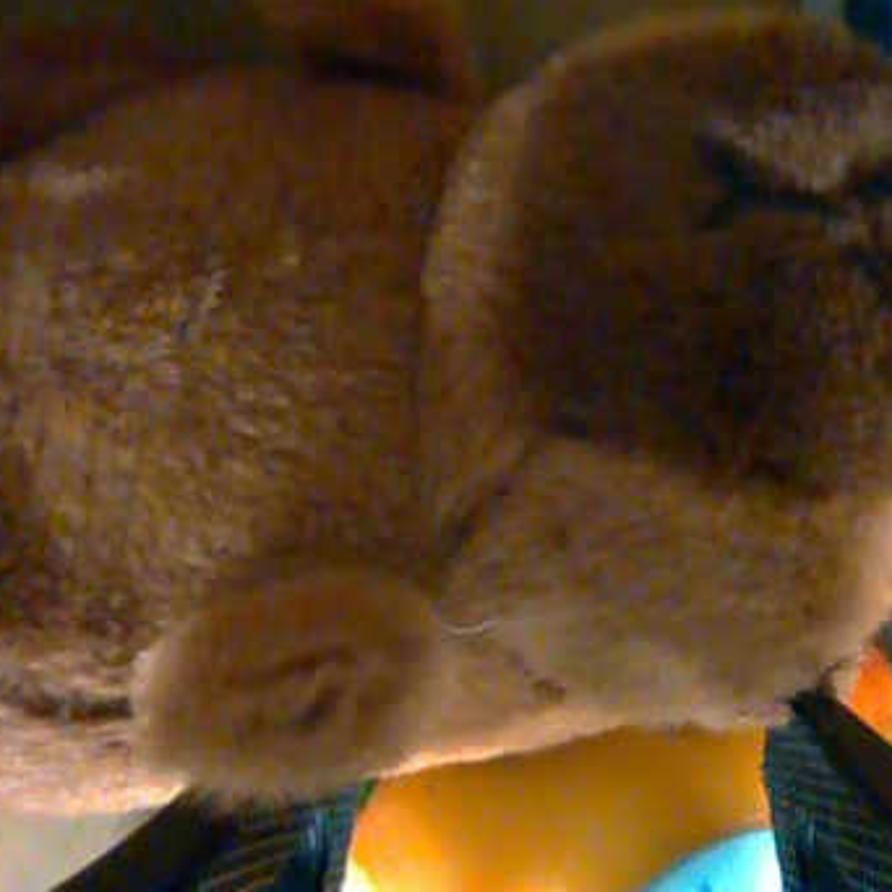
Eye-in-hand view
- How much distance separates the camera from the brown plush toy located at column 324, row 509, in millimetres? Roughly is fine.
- About 79 millimetres
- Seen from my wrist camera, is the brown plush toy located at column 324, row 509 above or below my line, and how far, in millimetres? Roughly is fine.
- 30 millimetres up
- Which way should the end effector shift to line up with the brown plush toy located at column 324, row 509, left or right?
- Left
